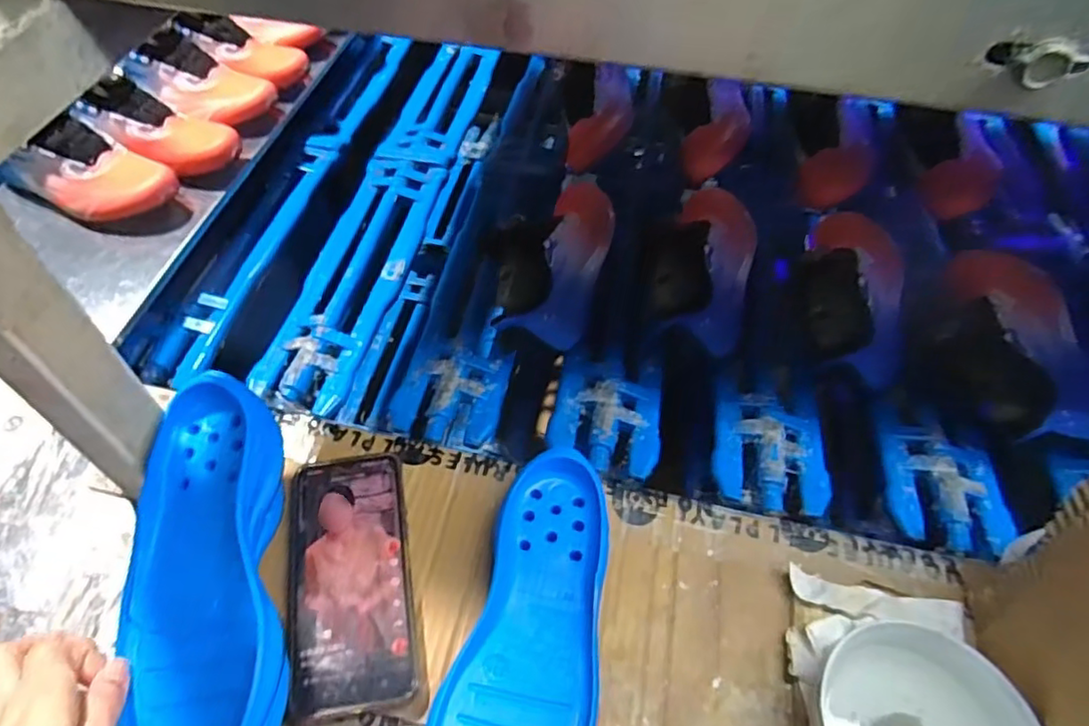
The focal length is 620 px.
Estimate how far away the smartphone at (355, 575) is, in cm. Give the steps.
Edge pixels: (353, 456), (353, 715)
Actual size across the line of sight ≈ 17.3 cm
Apparent size = 715 − 456 = 259 px
Depth = focal length × actual size / apparent size = 620 × 17.3 / 259 = 41.4 cm
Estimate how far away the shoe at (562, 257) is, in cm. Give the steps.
Edge pixels: (604, 192), (535, 336)
Actual size across the line of sight ≈ 16.0 cm
Apparent size = √((604 − 535)² + (336 − 192)²) = 160 px
Depth = focal length × actual size / apparent size = 620 × 16.0 / 160 = 62.0 cm
